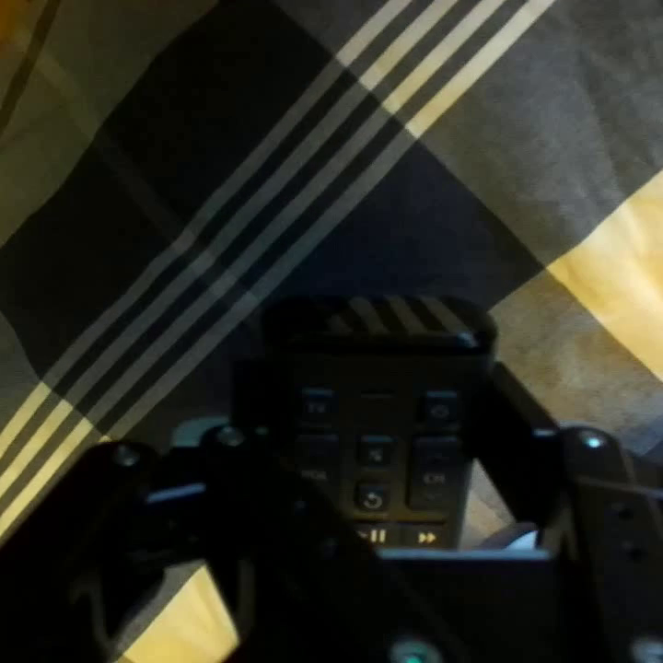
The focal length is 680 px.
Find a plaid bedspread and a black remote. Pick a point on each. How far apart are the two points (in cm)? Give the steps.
Plaid bedspread: pixel (88, 277), depth ≈ 25.9 cm
Black remote: pixel (377, 427), depth ≈ 14.6 cm
Difference across the image ≈ 9.7 cm
Depth difference = 25.9 - 14.6 = 11.3 cm
Total distance = sqrt(difference across the image^2 + depth difference^2) = sqrt(9.7^2 + 11.3^2) = 14.9 cm
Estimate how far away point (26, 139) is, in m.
0.297
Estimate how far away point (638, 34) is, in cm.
20.1
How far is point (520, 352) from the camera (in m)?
0.233
